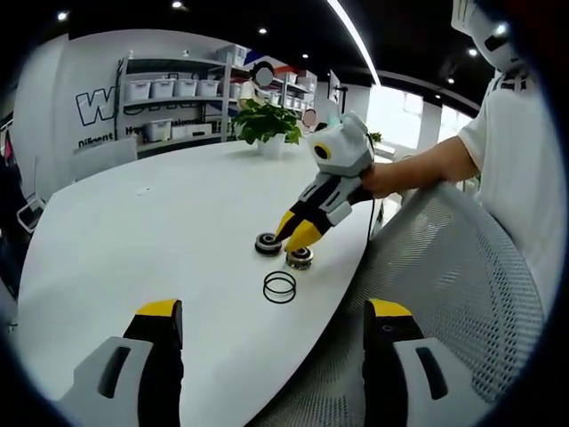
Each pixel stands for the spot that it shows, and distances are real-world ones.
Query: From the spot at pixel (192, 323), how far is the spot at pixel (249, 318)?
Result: Taking depth into account, the spot at pixel (192, 323) and the spot at pixel (249, 318) are 69 mm apart.
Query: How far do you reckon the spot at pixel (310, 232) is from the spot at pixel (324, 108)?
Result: The spot at pixel (310, 232) and the spot at pixel (324, 108) sit about 5913 mm from each other.
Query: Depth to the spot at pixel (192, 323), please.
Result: The camera's distance to the spot at pixel (192, 323) comes out to 176 mm.
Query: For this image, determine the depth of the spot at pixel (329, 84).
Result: The depth at the spot at pixel (329, 84) is 1668 mm.
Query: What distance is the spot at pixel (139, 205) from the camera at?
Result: The camera's distance to the spot at pixel (139, 205) comes out to 392 mm.
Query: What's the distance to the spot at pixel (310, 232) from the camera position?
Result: By my estimate, the spot at pixel (310, 232) is 235 mm from the camera.
